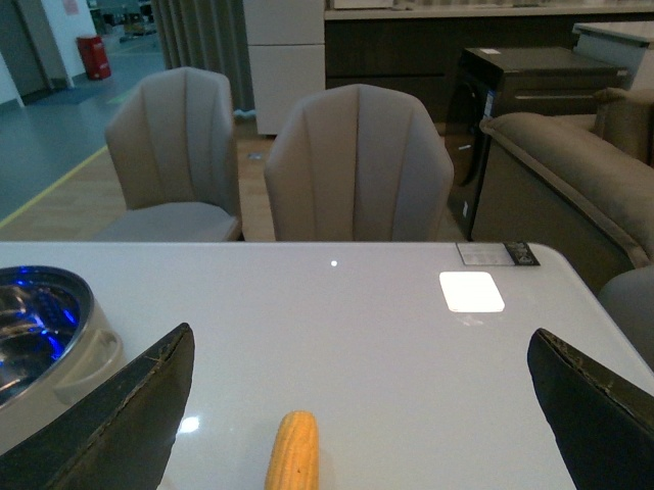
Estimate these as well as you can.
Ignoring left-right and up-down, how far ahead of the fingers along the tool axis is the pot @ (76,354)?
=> Roughly 20.0cm.
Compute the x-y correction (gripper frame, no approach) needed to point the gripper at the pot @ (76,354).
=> 24.3cm left, then 20.4cm down.
